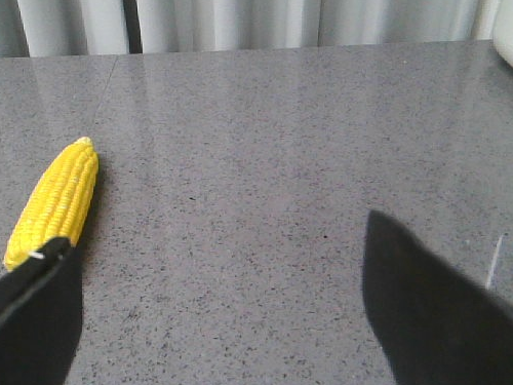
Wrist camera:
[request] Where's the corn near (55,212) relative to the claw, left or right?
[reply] Easy: left.
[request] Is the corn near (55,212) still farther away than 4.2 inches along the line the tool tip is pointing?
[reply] Yep
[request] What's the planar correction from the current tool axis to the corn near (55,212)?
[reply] Move the gripper 5.0 inches left and 4.9 inches down.
